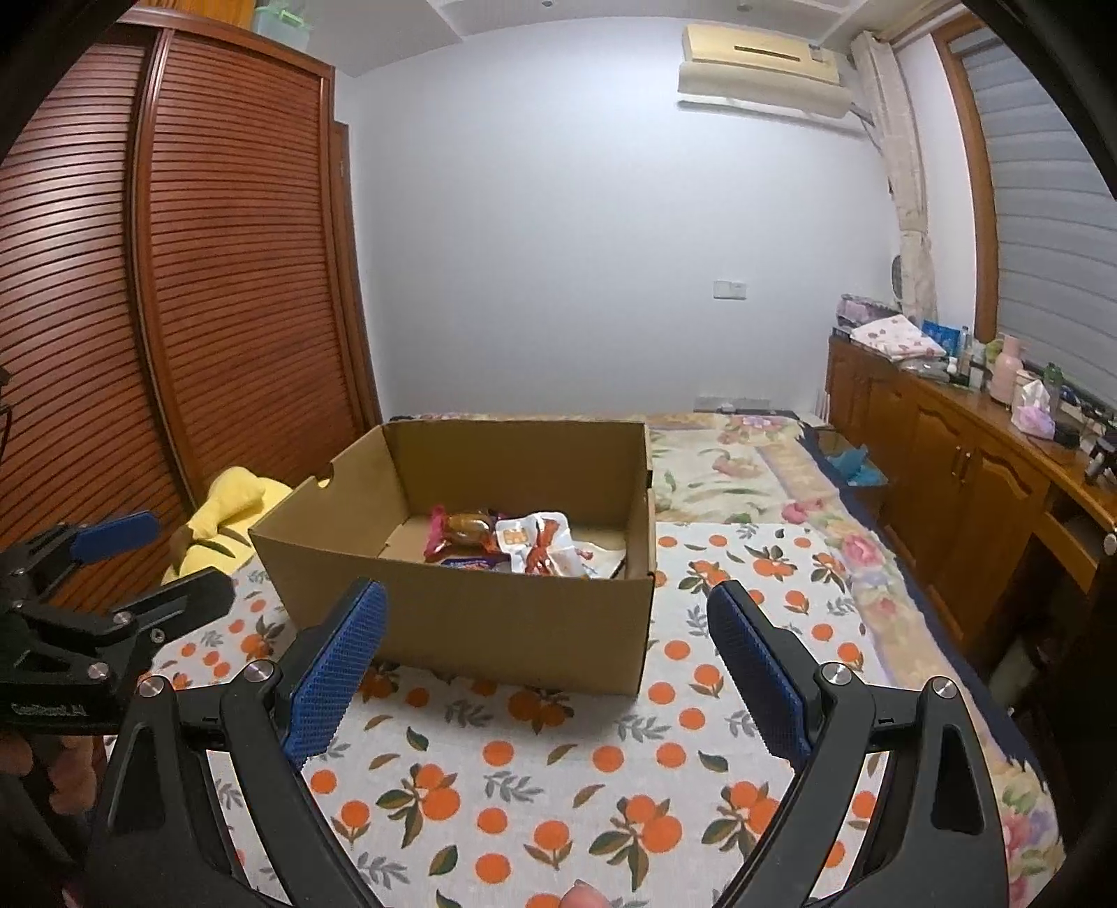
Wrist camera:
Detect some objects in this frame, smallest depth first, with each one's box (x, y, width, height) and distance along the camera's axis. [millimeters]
red snack package: [524, 518, 36, 58]; 371 mm
white snack package: [496, 512, 90, 65]; 401 mm
white snack package: [573, 541, 53, 38]; 413 mm
brown cardboard box: [251, 420, 405, 276]; 448 mm
yellow plush toy: [163, 467, 128, 116]; 582 mm
brown wooden cabinet: [861, 360, 54, 119]; 1375 mm
brown wooden cabinet: [827, 344, 33, 100]; 1766 mm
brown cardboard box: [818, 427, 70, 93]; 1797 mm

